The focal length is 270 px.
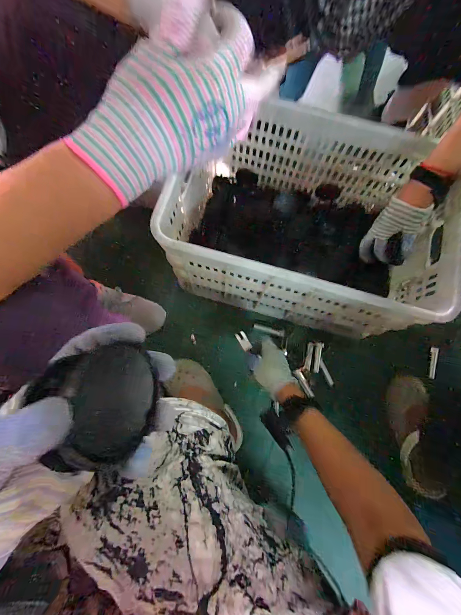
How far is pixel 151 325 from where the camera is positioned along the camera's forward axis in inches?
26.90

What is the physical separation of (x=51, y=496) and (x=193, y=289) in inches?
21.37

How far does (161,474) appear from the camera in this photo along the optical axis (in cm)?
20.6

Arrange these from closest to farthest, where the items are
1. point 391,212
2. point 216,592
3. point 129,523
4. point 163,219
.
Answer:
1. point 129,523
2. point 216,592
3. point 163,219
4. point 391,212

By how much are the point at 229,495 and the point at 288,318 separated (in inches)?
18.47

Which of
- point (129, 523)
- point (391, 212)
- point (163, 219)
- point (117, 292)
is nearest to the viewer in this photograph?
point (129, 523)

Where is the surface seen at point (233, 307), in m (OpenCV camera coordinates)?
(0.008, 0.000, 0.700)

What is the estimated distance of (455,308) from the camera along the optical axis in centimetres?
44.2

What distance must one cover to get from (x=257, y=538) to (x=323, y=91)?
1.132 metres

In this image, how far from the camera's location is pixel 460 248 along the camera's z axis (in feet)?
1.544

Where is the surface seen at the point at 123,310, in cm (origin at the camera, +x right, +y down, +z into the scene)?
(-25.1, 0.8, 64.3)

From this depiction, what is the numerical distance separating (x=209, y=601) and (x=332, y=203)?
791 mm

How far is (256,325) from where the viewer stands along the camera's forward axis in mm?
701

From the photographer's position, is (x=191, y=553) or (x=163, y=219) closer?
(x=191, y=553)

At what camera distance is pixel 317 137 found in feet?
2.613

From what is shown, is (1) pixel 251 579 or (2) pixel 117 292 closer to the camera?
(1) pixel 251 579

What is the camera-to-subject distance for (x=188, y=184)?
1.824 feet

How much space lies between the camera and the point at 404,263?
1.973ft

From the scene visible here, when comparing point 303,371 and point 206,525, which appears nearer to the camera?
point 206,525

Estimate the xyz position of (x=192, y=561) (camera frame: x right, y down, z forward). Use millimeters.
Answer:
(-27, 184, 199)

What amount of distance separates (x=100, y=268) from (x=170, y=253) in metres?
0.171

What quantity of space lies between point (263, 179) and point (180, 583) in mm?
763

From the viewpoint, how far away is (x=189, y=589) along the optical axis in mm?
195
